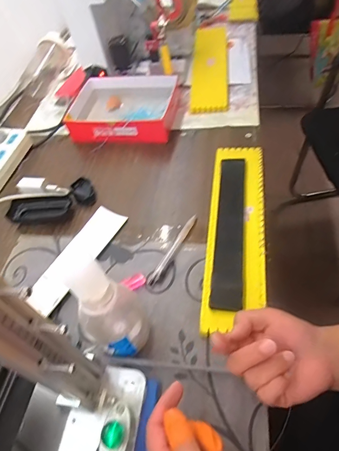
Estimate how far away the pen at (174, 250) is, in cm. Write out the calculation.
Edge pixels: (196, 216), (148, 286)
Physical size across the line of sight ≈ 12.9 cm
Apparent size = sqrt((196 - 148)^2 + (286 - 216)^2) = 85 px
Focal length ≈ 330 px
Distance from the camera = focal length * physical size / apparent size = 330 * 12.9 / 85 = 50.1 cm
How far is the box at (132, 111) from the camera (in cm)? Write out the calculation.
Edge pixels: (69, 109), (177, 109)
Physical size across the line of sight ≈ 23.3 cm
Apparent size = 177 - 69 = 108 px
Distance from the camera = focal length * physical size / apparent size = 330 * 23.3 / 108 = 71.2 cm
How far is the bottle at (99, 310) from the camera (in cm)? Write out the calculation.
Edge pixels: (60, 268), (146, 343)
Physical size across the line of sight ≈ 12.7 cm
Apparent size = sqrt((146 - 60)^2 + (343 - 268)^2) = 114 px
Distance from the camera = focal length * physical size / apparent size = 330 * 12.7 / 114 = 36.8 cm
